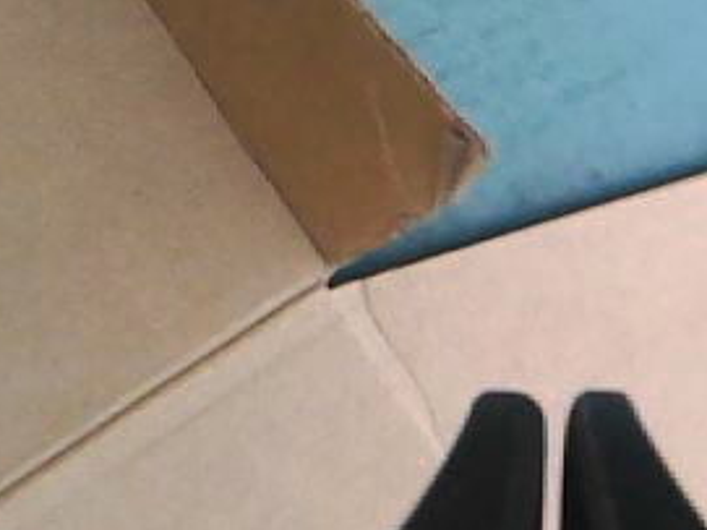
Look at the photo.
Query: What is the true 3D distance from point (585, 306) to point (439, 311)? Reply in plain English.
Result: Somewhere around 3.0cm.
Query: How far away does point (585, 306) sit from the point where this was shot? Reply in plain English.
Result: I'd say 25.5cm.
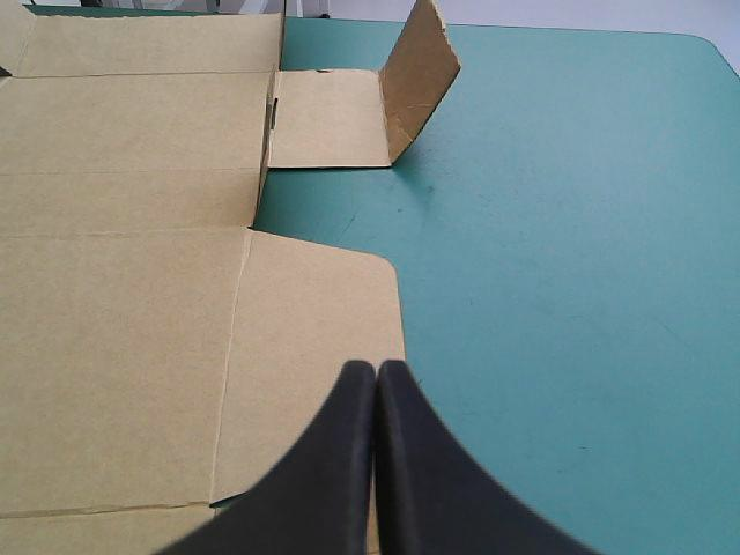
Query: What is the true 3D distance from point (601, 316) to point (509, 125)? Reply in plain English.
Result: Somewhere around 22.8cm.
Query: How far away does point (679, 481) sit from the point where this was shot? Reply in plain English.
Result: I'd say 27.7cm.
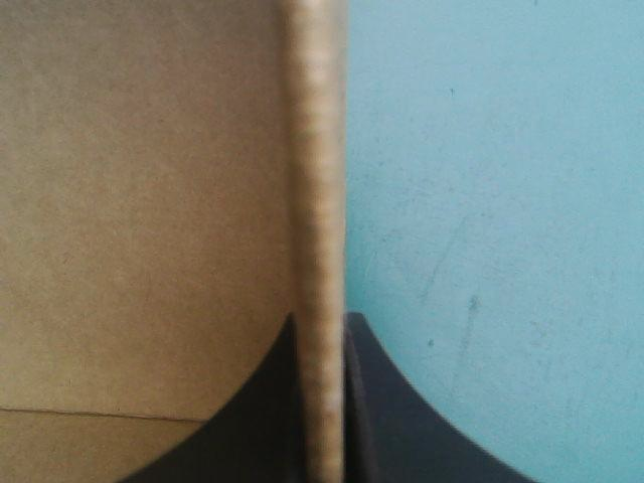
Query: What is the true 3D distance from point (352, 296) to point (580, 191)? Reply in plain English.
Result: Somewhere around 16.7cm.
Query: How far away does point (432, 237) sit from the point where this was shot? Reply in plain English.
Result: I'd say 33.5cm.
